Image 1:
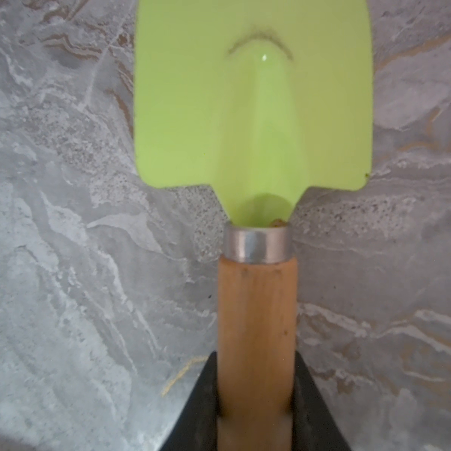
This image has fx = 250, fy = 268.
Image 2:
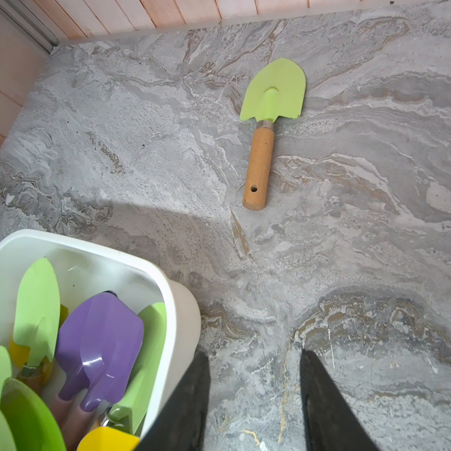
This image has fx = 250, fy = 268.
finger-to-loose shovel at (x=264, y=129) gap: 22 cm
